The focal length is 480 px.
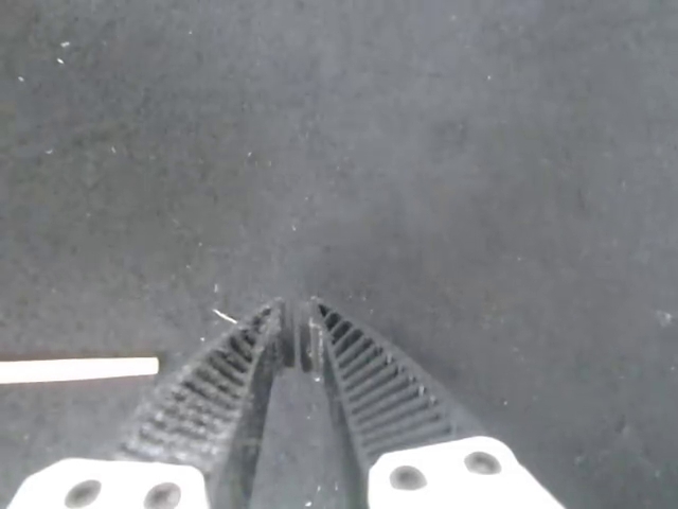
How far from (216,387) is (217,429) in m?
0.011

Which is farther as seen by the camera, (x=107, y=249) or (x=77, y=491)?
(x=107, y=249)

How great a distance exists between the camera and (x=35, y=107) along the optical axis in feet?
0.492

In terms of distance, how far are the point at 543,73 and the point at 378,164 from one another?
6.1cm

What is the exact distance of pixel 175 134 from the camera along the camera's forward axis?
150 mm

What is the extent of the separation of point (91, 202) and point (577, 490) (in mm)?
167

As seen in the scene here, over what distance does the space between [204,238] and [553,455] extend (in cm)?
12.1

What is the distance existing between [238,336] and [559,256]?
0.327 ft

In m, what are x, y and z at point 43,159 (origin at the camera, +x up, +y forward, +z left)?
(0.027, 0.148, 0.089)

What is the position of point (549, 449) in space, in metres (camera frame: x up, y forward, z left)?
(-0.059, 0.141, -0.063)

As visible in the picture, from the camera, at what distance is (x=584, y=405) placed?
0.143 m

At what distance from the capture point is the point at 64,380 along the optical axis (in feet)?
0.460

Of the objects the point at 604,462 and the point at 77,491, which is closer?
the point at 77,491

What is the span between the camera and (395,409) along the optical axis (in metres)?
0.090

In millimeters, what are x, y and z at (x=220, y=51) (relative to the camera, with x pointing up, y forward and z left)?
(62, 153, 36)

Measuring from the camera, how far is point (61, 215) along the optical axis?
14.6 cm

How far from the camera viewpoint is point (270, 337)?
0.373 ft

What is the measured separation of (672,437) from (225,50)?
18.0 cm

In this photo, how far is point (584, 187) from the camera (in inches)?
5.92

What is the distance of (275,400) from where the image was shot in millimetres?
134

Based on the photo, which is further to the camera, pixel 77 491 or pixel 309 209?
pixel 309 209
